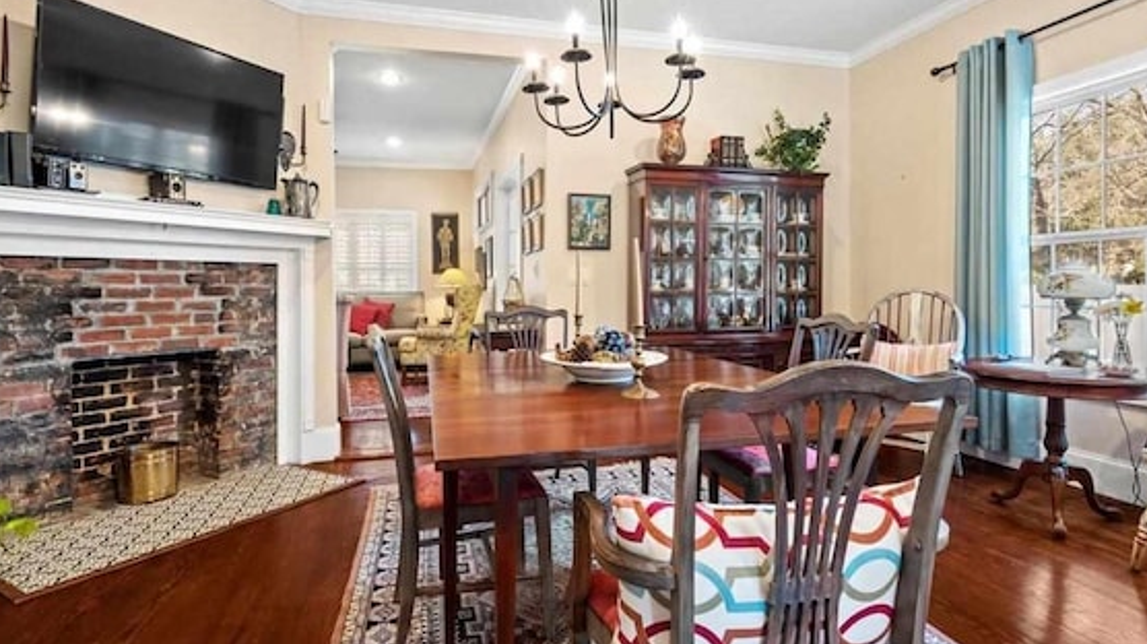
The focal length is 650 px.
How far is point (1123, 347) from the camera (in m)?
2.78
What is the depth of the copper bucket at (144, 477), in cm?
310.9
